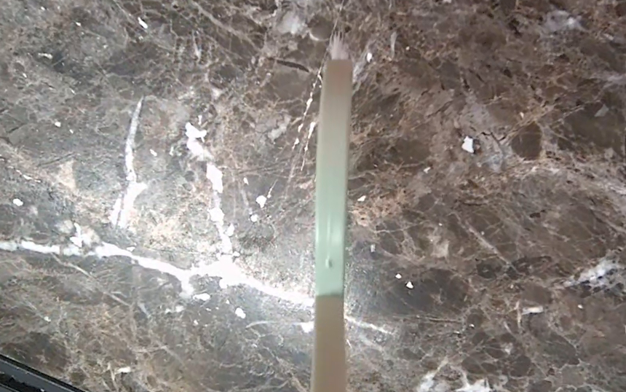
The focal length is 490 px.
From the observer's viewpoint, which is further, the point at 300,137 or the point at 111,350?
the point at 111,350

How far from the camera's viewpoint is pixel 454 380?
0.932 feet

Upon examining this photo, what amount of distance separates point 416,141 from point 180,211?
0.14 m

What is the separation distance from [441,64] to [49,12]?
0.21m

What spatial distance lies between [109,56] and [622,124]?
268 millimetres

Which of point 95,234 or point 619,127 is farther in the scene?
point 95,234

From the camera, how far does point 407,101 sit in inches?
10.07

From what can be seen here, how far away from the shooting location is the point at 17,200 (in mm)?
292

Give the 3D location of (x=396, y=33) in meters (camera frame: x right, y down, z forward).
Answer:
(0.042, -0.075, 0.250)

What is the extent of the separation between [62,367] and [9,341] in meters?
0.04

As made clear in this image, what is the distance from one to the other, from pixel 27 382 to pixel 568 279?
339 mm

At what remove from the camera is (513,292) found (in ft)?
0.88

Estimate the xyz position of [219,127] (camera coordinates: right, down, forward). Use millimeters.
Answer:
(-51, -34, 270)

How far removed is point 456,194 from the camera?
26.3cm

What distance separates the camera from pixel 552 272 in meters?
0.27

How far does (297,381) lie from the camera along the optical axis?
296 millimetres

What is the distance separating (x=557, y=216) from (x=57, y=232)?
284 millimetres

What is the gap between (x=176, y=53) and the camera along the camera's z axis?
10.43 inches

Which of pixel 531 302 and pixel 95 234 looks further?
pixel 95 234

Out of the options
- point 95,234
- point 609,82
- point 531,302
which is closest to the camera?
point 609,82

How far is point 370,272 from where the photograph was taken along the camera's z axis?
27.7 cm

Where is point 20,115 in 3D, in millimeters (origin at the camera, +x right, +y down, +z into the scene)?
(-164, -41, 281)

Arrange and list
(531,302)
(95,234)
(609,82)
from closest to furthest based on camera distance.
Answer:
1. (609,82)
2. (531,302)
3. (95,234)
